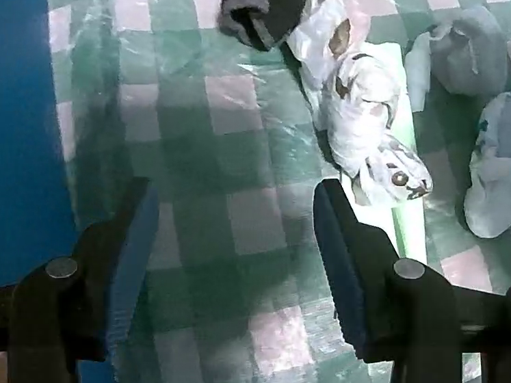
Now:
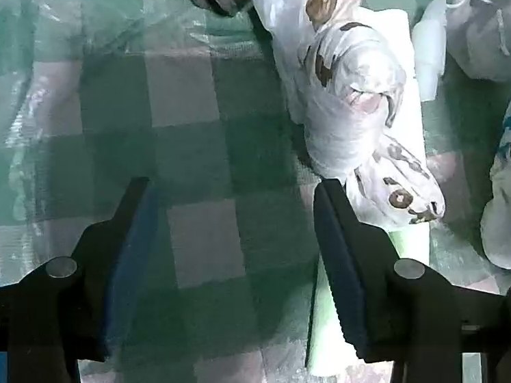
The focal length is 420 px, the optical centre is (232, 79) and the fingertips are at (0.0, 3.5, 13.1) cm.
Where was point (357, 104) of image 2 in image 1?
[366, 110]
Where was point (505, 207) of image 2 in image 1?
[482, 190]
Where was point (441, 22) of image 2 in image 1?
[426, 52]
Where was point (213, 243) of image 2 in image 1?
[260, 222]
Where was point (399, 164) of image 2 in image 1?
[398, 153]
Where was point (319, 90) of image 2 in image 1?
[339, 102]
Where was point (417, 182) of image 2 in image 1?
[411, 166]
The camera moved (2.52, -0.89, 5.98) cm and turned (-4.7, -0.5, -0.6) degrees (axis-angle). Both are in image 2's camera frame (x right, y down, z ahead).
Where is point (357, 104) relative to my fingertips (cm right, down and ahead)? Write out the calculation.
Same point in image 1: (366, 110)
Lens distortion: small
Without the rotation = (366, 110) rotated by (4.7, 0.5, 0.6) degrees = (370, 77)
Disparity in y = 77 - 104 = -27 px
Pixels from centre = 77 - 79 = -2 px
Depth = (focal length * move down - pixels from centre * move ahead) / disparity = (420 * (-0.89) - (-2) * 5.98) / (-27) = (-373.8 - (-11.96)) / (-27) = -361.84 / (-27) = 13.4 cm
Right of the camera = (x - centre x) * depth / focal length = (357 - 232) * 13.4 / 420 = 4.0 cm
Down from the camera = (y - centre y) * depth / focal length = (104 - 79) * 13.4 / 420 = 0.8 cm
Offset = (right, down, depth) - fingertips = (4.0, 0.8, 13.4) - (0.0, 3.5, 13.1) = (4.0, -2.7, 0.3) cm
Between the fingers? no
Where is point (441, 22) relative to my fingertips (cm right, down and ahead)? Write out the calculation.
Same point in image 1: (426, 52)
Lens distortion: too large to triangulate
Depth: about 18.9 cm
Right of the camera: about 10.4 cm
Down from the camera: about -2.8 cm
Offset = (right, down, depth) - fingertips = (10.4, -2.8, 18.9) - (0.0, 3.5, 13.1) = (10.4, -6.3, 5.8) cm
Between the fingers? no
